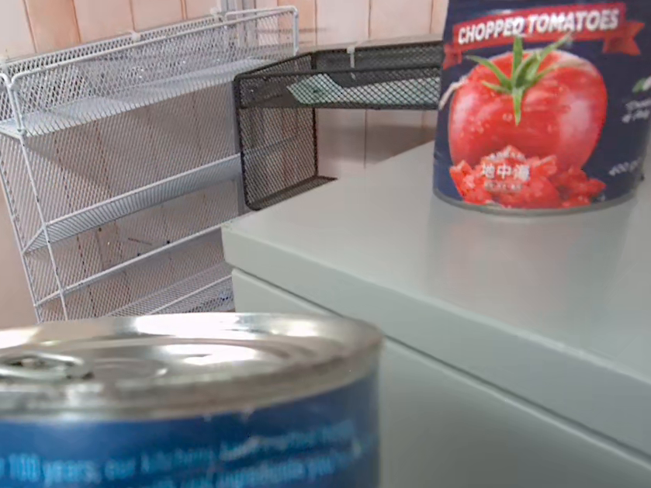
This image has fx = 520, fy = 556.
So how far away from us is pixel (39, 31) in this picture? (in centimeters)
51.9 cm
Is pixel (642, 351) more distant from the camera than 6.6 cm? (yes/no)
yes
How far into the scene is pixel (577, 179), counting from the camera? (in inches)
9.9 in
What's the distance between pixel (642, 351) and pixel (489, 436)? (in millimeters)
49 mm
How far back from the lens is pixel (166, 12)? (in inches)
24.7 in
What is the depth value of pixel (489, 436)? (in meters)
0.192 m
